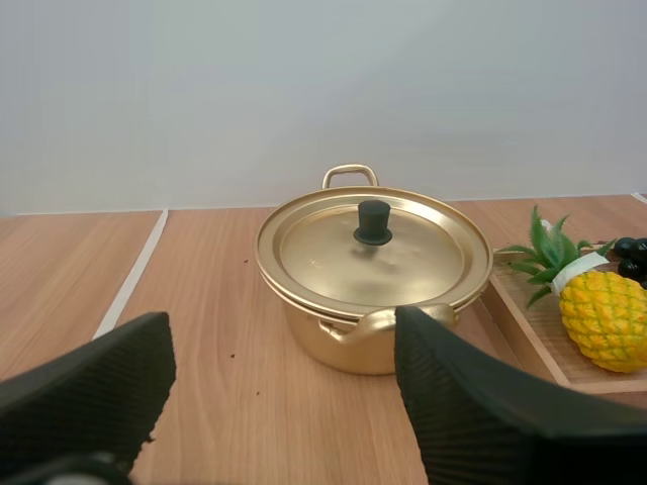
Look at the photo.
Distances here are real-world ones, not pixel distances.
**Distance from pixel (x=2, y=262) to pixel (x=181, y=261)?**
17.7 cm

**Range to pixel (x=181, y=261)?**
39.2 cm

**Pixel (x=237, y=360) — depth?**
28.7 cm

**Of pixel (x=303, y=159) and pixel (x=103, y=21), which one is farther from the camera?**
pixel (x=303, y=159)

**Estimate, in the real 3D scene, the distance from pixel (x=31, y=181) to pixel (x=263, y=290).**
31.9 cm

